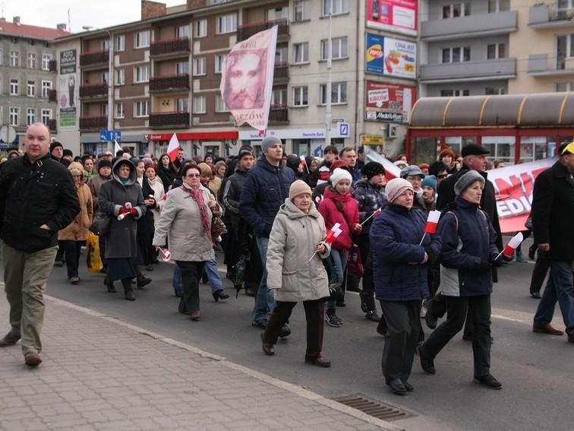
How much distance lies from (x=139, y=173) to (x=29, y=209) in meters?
6.62

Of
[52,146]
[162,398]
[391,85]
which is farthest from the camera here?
[391,85]

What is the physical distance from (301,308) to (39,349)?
4.34 meters

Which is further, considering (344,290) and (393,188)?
(344,290)

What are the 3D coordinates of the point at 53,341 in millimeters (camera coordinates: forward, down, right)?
(7230, 1160, -2148)

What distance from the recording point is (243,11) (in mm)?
54553

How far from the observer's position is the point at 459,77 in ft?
159

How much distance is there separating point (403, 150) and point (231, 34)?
15.2 meters

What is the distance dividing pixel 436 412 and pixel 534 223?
301 cm

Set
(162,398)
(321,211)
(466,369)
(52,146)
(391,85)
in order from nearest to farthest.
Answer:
(162,398), (466,369), (321,211), (52,146), (391,85)

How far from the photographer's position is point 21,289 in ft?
22.0

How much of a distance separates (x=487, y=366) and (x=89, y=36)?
68.3m

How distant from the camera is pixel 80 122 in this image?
70941mm

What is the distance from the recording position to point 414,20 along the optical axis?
5016 centimetres

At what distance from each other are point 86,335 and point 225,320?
6.75 feet

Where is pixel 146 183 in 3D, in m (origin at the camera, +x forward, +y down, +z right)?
(13.35, -0.54, -2.40)

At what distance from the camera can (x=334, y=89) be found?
48.9 m

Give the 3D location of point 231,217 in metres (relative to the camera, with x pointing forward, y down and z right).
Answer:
(11.04, 0.03, -0.78)

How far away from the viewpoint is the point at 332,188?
9247 millimetres

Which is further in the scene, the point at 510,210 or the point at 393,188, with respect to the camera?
the point at 510,210

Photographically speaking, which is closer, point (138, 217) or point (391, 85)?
point (138, 217)

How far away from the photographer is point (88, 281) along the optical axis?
12.2 meters

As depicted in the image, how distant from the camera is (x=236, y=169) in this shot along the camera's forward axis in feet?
35.4
